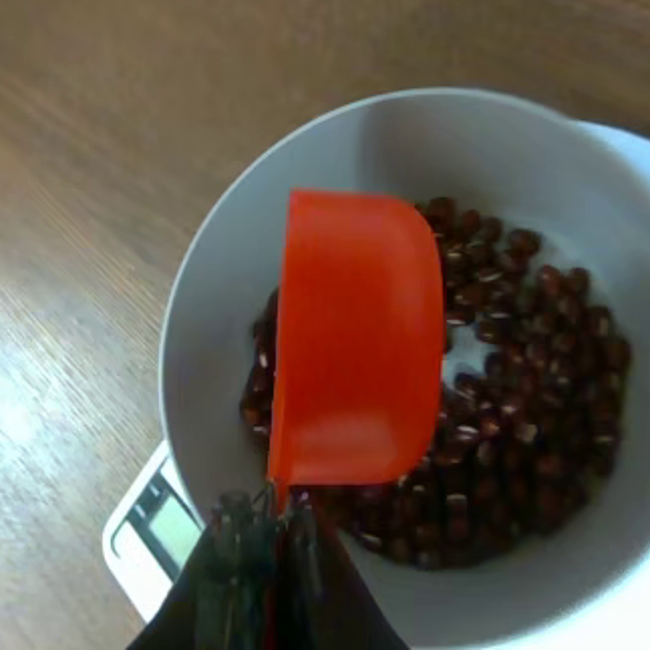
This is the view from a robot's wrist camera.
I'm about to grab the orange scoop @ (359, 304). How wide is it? Approximately 2.8 cm.
